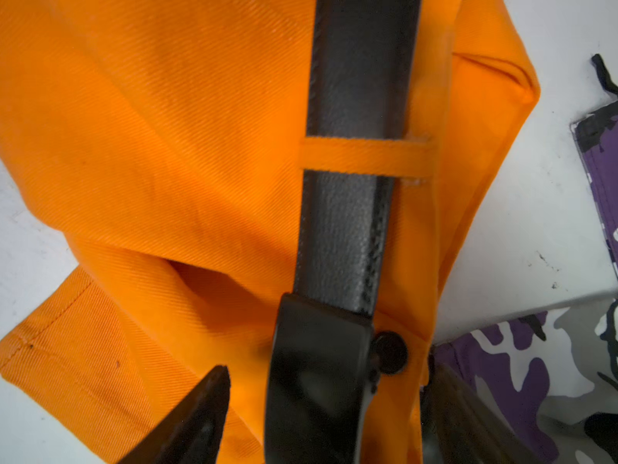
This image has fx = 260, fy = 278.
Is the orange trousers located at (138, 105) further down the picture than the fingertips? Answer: No.
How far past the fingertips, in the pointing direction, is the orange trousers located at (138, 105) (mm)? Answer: 25 mm.
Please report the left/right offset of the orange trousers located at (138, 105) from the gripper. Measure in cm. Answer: Left 6.1 cm.
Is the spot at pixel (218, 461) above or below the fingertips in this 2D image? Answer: Below.
